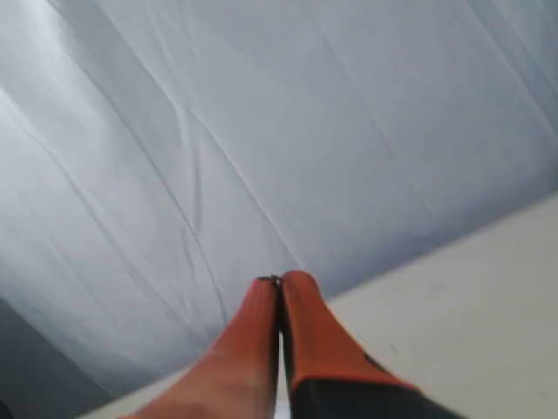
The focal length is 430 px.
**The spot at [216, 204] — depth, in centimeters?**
It's 83.7 centimeters away.

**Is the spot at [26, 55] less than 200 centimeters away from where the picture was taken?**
Yes

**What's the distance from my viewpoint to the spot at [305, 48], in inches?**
29.1 inches from the camera.

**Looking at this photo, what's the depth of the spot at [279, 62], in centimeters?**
The depth is 75.0 centimeters.

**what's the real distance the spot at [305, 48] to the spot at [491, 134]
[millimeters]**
Just about 352 millimeters.

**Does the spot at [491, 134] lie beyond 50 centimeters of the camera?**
Yes

